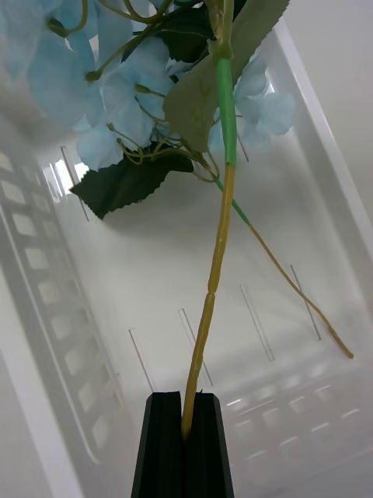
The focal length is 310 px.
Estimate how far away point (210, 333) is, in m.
0.277
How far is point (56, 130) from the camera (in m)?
0.287
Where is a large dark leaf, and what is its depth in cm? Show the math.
Location: (105, 191)
Opposite edges: (83, 200), (180, 155)
Size in pixels = sqrt((180 - 83)**2 + (200 - 155)**2) = 107 px
Real size ~ 9.8 cm
Depth = focal length * real size / size in pixels = 310 * 9.8 / 107 = 28.4 cm
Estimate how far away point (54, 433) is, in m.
0.170
